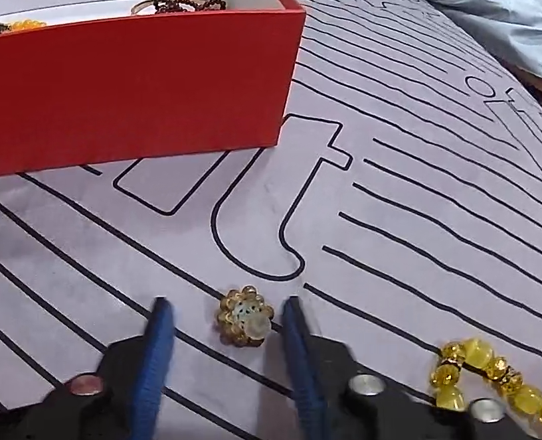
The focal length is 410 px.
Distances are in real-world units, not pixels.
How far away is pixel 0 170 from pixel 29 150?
0.062ft

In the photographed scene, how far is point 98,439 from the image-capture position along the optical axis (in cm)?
6.2

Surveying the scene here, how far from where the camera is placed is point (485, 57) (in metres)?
0.314

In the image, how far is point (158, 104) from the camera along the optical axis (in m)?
0.143

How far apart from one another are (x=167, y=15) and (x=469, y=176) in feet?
0.536

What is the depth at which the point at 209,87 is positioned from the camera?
0.475ft

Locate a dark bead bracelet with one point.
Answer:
(181, 4)

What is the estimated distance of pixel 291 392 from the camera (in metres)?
0.119

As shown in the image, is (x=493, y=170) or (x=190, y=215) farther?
(x=493, y=170)

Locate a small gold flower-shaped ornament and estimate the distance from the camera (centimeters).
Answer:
(244,326), 12.3 centimeters

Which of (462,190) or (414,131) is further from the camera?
(414,131)

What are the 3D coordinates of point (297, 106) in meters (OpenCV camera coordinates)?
(0.014, -0.058, 0.204)

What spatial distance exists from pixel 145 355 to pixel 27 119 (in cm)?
9.9

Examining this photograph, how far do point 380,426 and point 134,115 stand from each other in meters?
0.130

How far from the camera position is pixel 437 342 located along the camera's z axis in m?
0.137

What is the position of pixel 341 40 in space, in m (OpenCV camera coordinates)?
(0.051, -0.122, 0.259)

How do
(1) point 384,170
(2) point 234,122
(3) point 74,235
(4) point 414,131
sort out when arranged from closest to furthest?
(3) point 74,235, (2) point 234,122, (1) point 384,170, (4) point 414,131

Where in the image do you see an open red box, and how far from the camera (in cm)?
(38, 116), 12.8 cm

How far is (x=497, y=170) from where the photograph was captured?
0.202m

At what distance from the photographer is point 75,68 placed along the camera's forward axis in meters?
0.118
